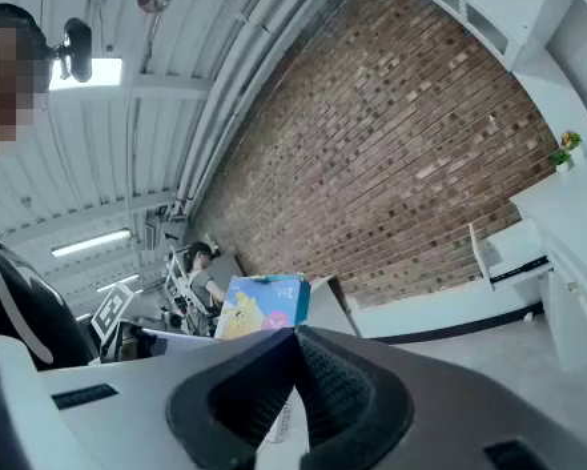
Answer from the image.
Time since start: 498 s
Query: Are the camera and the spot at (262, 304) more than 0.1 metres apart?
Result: Yep.
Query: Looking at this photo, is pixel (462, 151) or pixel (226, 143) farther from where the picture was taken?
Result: pixel (226, 143)
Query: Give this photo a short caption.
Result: Gripper's view of a brick-walled workspace
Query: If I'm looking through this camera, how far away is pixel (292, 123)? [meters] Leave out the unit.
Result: 1.55
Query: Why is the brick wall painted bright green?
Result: The brick wall isn't green; its bricks are brown and reddish.
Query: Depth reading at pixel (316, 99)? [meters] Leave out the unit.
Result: 1.34
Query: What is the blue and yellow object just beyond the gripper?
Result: A colourful printed box or package
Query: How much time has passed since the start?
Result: 498 s
